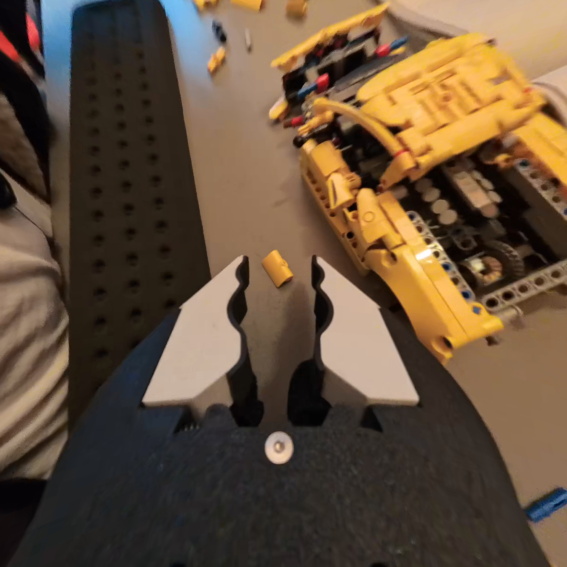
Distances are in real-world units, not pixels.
Q1. Between the point at (81, 383) and the point at (489, 134), how far is it?
A1. Estimated: 0.265 metres.

Q2. hey which is further back, the point at (16, 359) or the point at (543, 527)
A2. Farther: the point at (16, 359)

Q3. Tell me the distance between the camera and the point at (489, 134).
A3. It's about 0.111 metres away.

Q4. Determine whether the point at (81, 383) is located at a distance greater than 0.09 metres from the camera. Write 1 for yes and 0 for no.
A4. 1

Q5. What depth would a depth sensor at the camera report for the point at (352, 459)?
A5. The camera is 0.048 metres from the point at (352, 459).

Q6. Is distance camera to the point at (368, 344) smaller than 0.04 metres? Write 1 for yes and 0 for no.
A6. 0

